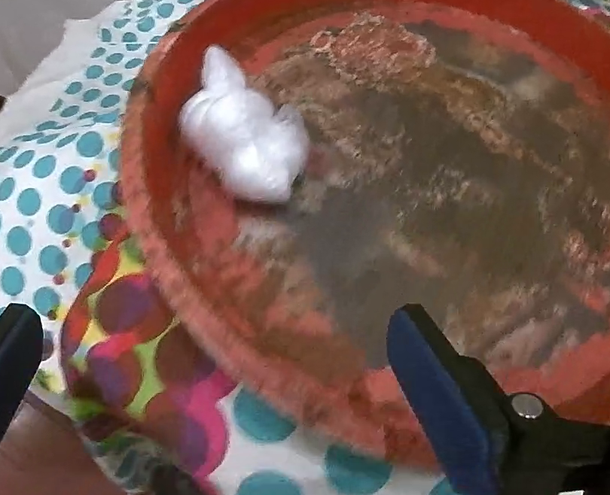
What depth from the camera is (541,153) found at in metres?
0.238

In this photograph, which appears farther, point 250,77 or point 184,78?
point 250,77

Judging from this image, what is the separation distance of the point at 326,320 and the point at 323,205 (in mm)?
57

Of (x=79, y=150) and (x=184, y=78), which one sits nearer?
(x=184, y=78)

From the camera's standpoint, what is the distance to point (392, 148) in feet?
0.776

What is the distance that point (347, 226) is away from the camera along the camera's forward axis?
0.691 feet

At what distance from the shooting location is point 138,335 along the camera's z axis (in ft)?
0.591

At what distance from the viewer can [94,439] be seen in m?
0.231

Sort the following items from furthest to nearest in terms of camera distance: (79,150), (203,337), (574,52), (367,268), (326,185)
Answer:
(79,150)
(574,52)
(326,185)
(367,268)
(203,337)

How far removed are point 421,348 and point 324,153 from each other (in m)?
0.152

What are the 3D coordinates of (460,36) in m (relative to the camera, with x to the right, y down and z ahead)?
(0.118, -0.144, 0.296)

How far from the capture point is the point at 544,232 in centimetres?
21.1

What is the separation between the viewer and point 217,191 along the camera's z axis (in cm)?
21.8

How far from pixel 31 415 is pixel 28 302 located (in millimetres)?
572

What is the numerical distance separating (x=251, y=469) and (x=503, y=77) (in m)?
0.267

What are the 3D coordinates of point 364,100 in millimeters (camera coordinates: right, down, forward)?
(36, -83, 256)

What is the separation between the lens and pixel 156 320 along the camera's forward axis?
0.184 meters

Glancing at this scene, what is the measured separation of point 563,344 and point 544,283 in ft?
0.100

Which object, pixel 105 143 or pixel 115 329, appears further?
pixel 105 143

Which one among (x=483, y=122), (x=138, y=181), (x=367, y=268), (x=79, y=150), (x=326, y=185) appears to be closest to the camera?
(x=138, y=181)

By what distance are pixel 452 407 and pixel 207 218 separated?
6.01 inches

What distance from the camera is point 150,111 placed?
0.656 ft

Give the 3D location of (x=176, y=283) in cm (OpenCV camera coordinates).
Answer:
(-4.2, 1.3, 15.0)
